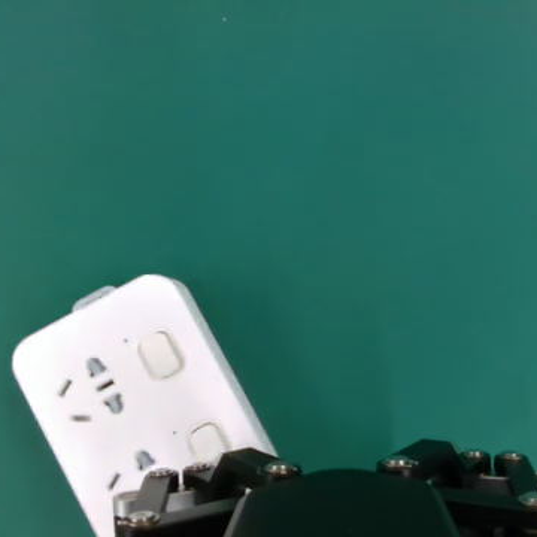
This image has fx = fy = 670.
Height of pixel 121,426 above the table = 27 mm.
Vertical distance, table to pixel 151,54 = 0 mm.
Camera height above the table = 306 mm.
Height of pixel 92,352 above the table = 27 mm.
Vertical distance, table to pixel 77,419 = 27 mm.
